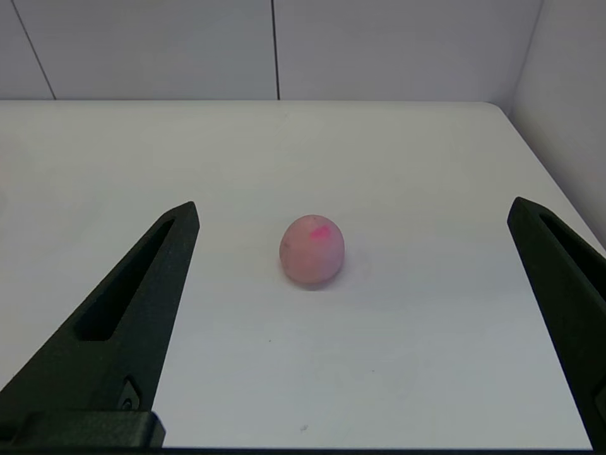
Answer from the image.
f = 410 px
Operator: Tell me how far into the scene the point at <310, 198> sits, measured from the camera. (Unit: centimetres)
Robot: Close to 46.5 centimetres.
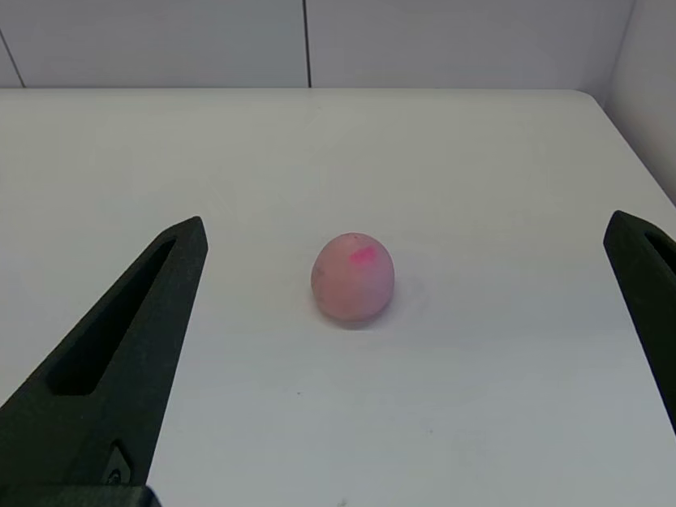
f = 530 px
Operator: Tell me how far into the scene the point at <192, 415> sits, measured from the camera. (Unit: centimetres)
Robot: Close to 31.1 centimetres.
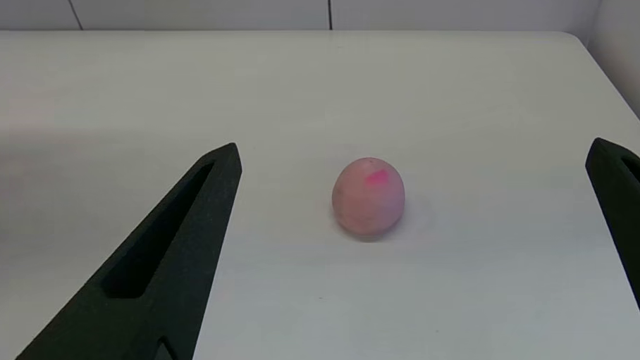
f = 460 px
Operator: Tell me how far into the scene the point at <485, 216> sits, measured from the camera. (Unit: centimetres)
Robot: Close to 36.4 centimetres.
